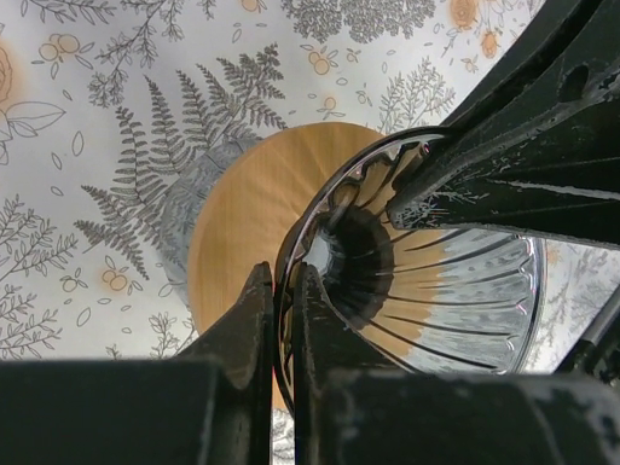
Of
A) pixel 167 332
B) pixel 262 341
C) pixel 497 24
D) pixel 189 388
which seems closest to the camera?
pixel 189 388

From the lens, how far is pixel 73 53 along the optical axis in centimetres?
22.8

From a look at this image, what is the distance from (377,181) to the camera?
175 millimetres

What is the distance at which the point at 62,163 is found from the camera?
232 mm

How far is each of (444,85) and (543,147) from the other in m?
0.246

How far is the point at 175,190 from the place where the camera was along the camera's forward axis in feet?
0.867

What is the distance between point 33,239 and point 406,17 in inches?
11.06

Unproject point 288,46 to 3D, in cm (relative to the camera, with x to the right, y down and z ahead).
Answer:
(-1.4, -11.6, 28.9)

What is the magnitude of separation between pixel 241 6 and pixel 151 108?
8.1cm

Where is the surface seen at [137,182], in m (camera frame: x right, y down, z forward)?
(-0.094, -0.027, 0.253)

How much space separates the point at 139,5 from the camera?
0.793 ft

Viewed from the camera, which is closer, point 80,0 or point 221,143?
point 80,0

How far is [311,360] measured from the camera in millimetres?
77

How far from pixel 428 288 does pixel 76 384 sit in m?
0.189

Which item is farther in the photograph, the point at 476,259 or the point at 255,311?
the point at 476,259

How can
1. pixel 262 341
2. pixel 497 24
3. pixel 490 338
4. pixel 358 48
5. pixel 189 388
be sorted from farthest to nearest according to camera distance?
1. pixel 497 24
2. pixel 358 48
3. pixel 490 338
4. pixel 262 341
5. pixel 189 388

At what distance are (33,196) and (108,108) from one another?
0.191 feet

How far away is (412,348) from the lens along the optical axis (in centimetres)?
20.7

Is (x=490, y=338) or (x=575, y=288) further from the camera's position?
(x=575, y=288)

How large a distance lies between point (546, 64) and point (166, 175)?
0.198 meters

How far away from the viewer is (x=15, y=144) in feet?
0.724

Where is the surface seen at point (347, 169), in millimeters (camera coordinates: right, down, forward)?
(12, -20, 154)

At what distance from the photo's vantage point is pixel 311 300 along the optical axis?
0.371ft
